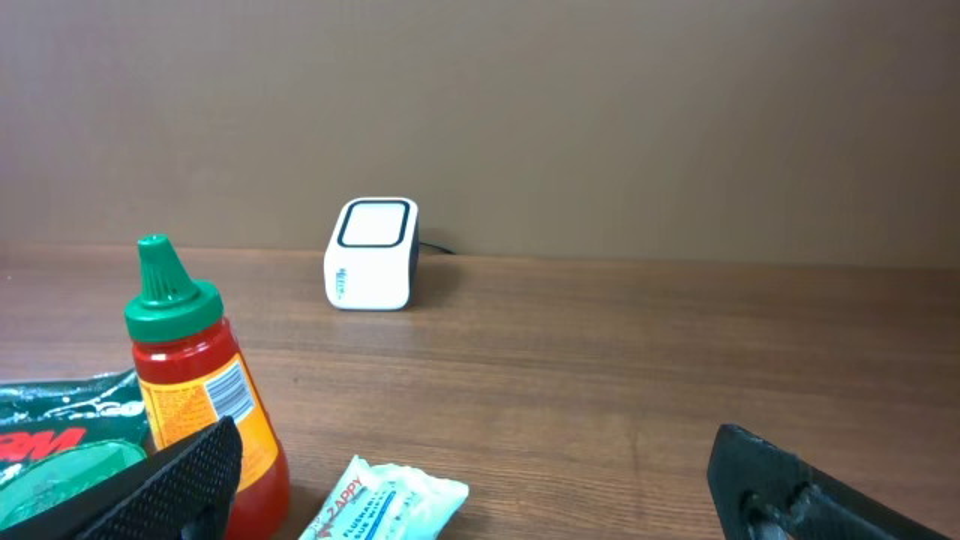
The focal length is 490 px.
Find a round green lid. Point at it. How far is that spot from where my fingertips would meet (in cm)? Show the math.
Where the fingertips would meet: at (474, 447), depth ≈ 9.5 cm
Round green lid: at (174, 308), depth ≈ 22.0 cm
Forward = object depth − fingertip depth = 22.0 − 9.5 = 12.5 cm
Right of the fingertips ≈ -13.7 cm
Down from the fingertips ≈ -1.7 cm
Straight-line distance = √(forward² + right² + down²) = √(12.5² + (-13.7)² + (-1.7)²) = 18.6 cm
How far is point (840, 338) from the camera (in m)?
0.46
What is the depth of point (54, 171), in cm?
66.5
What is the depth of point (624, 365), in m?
0.42
